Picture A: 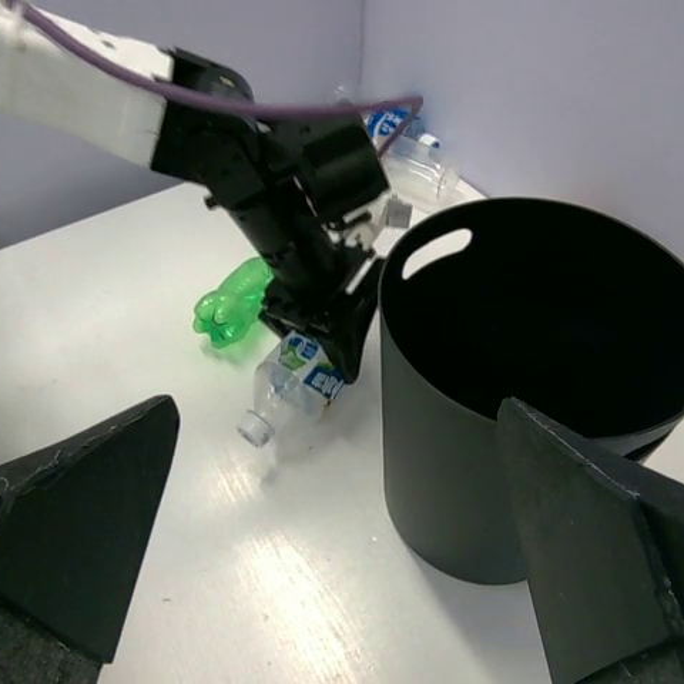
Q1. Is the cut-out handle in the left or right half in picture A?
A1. right

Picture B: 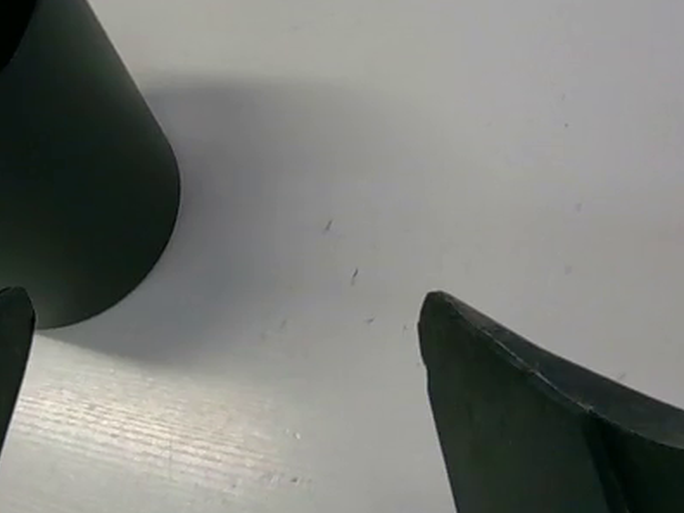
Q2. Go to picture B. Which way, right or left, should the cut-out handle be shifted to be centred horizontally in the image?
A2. right

